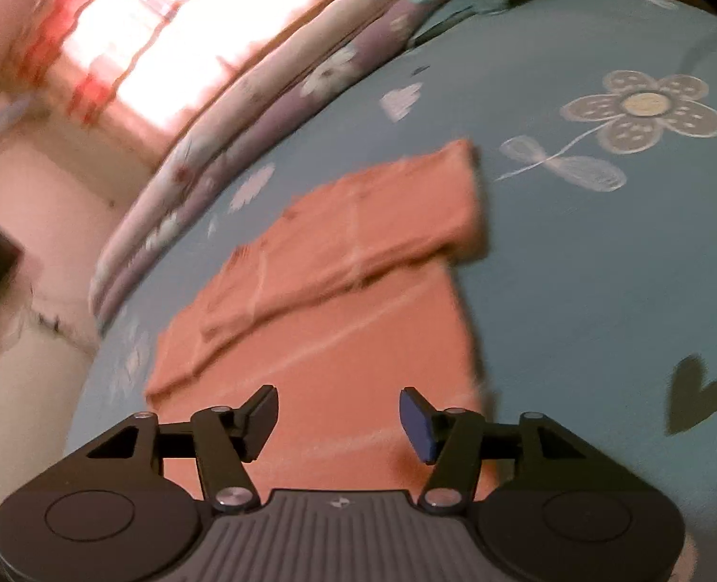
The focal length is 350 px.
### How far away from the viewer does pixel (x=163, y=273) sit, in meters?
Roughly 0.884 meters from the viewpoint.

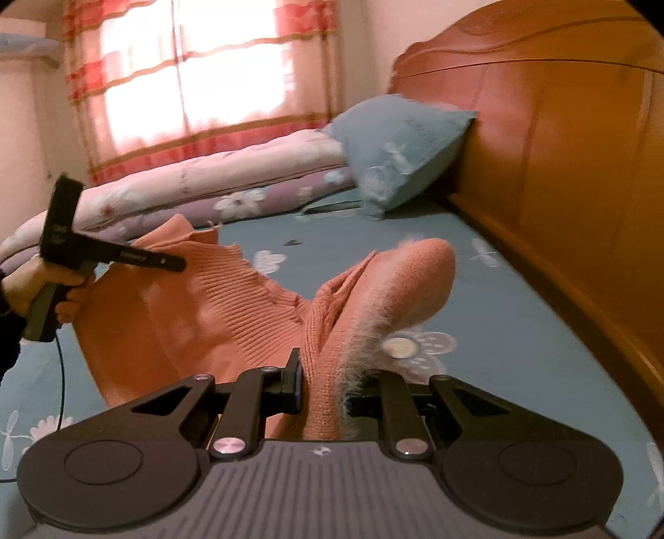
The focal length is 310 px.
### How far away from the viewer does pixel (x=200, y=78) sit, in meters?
Roughly 1.801 meters from the viewpoint.

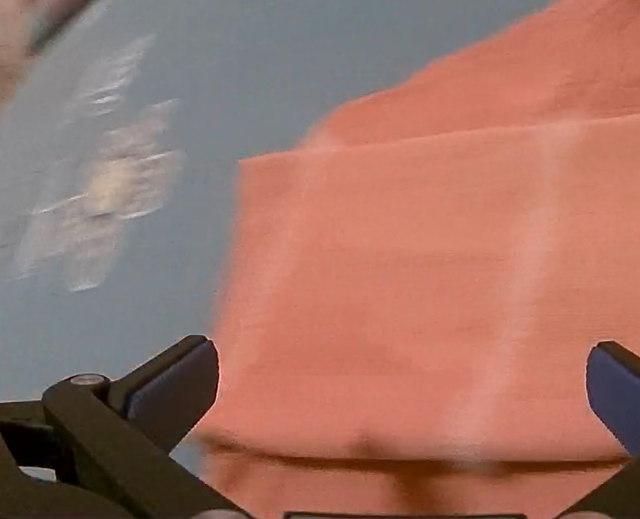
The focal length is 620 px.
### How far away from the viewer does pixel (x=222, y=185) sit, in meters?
Roughly 0.381 meters from the viewpoint.

